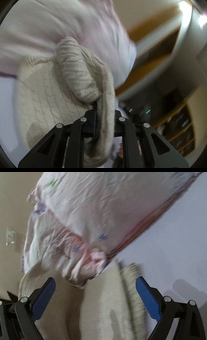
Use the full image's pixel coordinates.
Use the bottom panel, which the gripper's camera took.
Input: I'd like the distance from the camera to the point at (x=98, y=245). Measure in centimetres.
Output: That's 28.5 centimetres.
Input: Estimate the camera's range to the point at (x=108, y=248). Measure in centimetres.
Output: About 29.3 centimetres from the camera.
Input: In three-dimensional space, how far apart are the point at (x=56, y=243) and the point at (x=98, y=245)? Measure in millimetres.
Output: My estimate is 162 millimetres.
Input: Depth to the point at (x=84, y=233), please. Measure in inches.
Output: It's about 10.5 inches away.
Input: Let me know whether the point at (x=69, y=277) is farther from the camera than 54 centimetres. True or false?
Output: false
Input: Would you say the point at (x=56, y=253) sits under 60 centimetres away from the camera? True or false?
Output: true
